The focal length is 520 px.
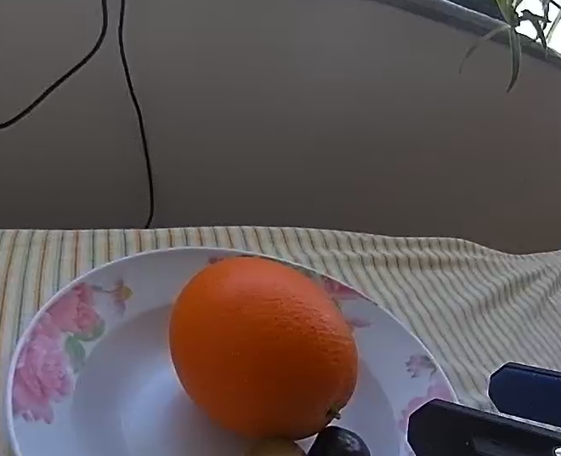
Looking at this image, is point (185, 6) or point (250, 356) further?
point (185, 6)

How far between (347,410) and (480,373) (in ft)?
0.34

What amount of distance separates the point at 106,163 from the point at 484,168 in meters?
0.44

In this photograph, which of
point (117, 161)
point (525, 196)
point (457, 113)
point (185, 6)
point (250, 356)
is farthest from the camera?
point (525, 196)

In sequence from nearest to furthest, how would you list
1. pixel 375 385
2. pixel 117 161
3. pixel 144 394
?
1. pixel 144 394
2. pixel 375 385
3. pixel 117 161

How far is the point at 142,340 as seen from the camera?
21.4 cm

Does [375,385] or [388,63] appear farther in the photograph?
[388,63]

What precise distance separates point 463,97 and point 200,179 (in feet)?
1.00

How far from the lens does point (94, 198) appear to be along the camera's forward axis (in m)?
0.49

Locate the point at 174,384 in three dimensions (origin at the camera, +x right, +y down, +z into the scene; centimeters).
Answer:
(-4.4, 6.4, 20.5)

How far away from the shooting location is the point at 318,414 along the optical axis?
0.17 m

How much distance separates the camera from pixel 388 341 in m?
0.23

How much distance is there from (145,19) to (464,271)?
0.33 metres

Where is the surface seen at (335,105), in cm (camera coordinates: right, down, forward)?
(5.5, -12.5, 52.1)

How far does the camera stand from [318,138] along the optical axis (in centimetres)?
53.5

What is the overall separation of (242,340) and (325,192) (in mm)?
418

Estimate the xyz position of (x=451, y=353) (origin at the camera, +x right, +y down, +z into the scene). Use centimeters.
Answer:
(9.9, 6.9, 28.2)

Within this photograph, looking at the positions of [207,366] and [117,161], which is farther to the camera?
[117,161]

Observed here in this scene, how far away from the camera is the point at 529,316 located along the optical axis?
1.113 feet

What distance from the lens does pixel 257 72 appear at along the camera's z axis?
48.1 centimetres

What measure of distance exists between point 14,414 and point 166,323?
0.09m

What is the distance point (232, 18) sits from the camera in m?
0.45

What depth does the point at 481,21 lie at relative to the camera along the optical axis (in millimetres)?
511
